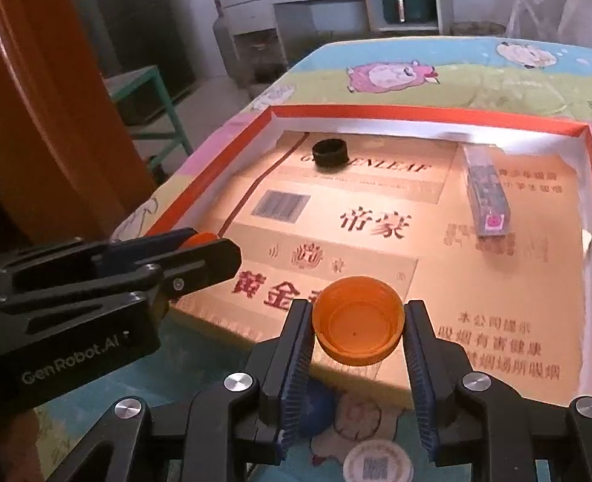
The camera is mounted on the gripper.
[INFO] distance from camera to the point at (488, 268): 19.6 centimetres
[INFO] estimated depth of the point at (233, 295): 24.4 centimetres
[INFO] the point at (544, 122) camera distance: 23.1 centimetres
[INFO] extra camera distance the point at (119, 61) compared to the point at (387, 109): 182.3 centimetres
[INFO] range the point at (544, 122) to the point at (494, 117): 4.2 centimetres
